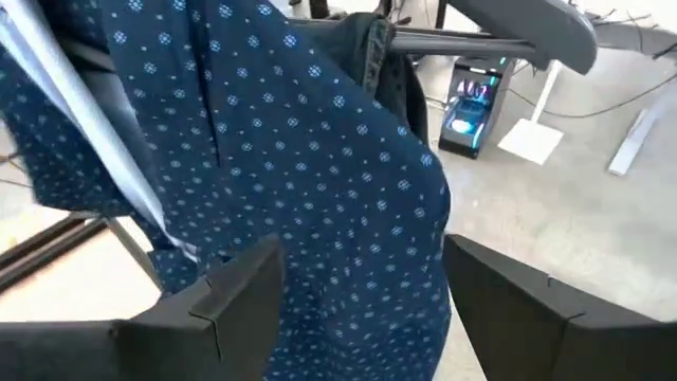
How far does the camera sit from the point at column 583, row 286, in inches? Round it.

55 inches

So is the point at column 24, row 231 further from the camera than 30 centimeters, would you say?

yes

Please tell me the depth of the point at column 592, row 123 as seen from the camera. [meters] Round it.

2.13 meters

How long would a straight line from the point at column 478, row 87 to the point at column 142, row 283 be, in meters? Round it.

1.69 meters

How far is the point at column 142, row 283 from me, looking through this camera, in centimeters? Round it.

60 centimeters

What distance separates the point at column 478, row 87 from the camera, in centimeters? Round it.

172 centimeters

